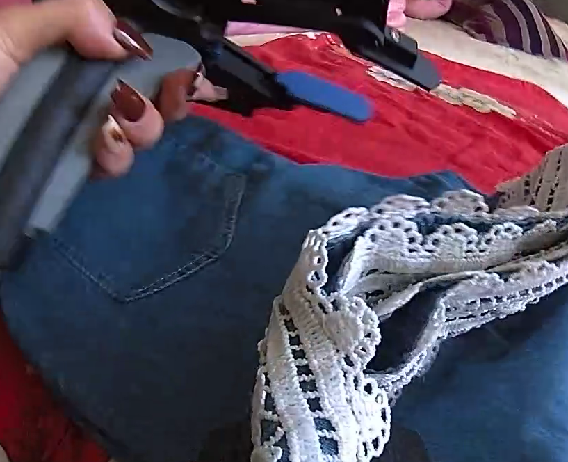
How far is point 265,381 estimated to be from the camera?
0.088 meters

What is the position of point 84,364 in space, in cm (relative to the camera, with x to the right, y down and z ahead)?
(-8.5, 5.3, 16.0)

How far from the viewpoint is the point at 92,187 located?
233 mm

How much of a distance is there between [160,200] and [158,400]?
11.9 cm

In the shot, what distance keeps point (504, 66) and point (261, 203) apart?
3.106ft

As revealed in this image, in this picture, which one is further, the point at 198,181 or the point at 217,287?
the point at 198,181

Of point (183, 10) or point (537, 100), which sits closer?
point (183, 10)

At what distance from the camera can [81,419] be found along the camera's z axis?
147 millimetres

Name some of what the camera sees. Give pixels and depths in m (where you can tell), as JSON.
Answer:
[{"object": "pants", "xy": [170, 281], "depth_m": 0.198}, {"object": "bunched lace hem", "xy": [330, 392]}]

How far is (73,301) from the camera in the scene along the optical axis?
0.182 metres

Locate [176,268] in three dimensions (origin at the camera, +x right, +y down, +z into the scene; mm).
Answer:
(-52, 17, 204)

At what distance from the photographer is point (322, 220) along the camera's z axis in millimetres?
221

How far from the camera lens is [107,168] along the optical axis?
5.62 inches

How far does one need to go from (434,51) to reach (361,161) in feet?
2.405

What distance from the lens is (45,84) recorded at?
123mm

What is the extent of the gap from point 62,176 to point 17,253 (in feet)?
0.095

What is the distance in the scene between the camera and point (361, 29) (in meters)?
0.158

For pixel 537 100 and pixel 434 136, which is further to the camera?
pixel 537 100
